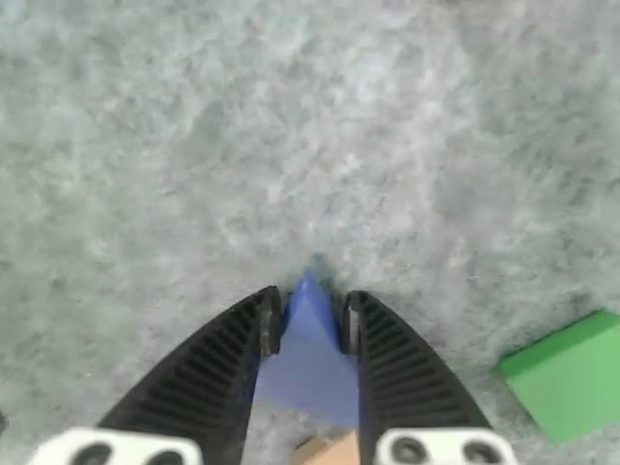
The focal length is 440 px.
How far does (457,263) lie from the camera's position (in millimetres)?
122

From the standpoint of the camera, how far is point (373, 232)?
119 mm

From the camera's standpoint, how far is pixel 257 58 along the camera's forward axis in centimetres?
10.0

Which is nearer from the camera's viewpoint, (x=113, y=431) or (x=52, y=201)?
(x=113, y=431)

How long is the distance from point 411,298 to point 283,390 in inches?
1.79

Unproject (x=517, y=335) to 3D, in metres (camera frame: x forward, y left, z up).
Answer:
(0.133, -0.060, -0.031)

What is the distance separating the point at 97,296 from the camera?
133mm

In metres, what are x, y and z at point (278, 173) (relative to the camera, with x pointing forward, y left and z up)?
(0.113, 0.010, 0.015)

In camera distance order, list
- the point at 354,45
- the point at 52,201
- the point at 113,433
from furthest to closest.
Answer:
the point at 52,201 → the point at 354,45 → the point at 113,433

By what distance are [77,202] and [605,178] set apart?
13.8 cm

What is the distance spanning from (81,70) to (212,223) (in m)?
0.048

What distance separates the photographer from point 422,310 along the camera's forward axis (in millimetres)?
130

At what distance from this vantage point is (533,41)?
96mm

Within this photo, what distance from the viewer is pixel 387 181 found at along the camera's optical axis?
112mm

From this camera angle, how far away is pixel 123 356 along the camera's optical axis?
0.470 ft

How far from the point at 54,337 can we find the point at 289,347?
7.9cm

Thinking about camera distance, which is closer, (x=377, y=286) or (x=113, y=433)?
(x=113, y=433)

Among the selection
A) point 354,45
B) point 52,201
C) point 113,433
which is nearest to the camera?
point 113,433

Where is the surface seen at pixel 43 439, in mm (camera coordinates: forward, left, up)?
(161, 102, -76)

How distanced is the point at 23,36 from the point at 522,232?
0.432 feet

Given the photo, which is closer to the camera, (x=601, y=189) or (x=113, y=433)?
(x=113, y=433)

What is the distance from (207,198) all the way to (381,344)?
0.059 metres

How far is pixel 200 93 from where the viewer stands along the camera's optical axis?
0.104 meters
